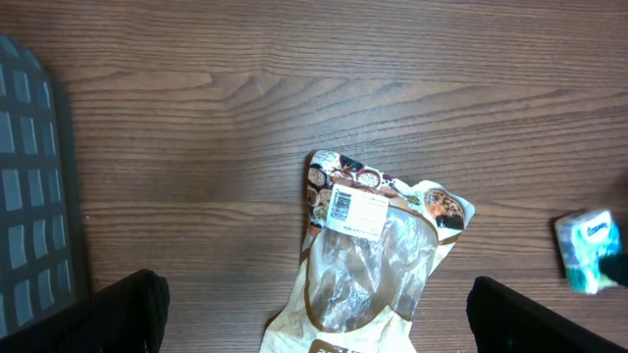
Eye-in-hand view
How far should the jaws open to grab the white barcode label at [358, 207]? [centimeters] 4.8 cm.
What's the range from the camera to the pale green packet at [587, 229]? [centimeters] 31.6 cm.
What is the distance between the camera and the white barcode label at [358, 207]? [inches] 10.7 in.
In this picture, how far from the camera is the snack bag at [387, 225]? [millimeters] 271 mm.
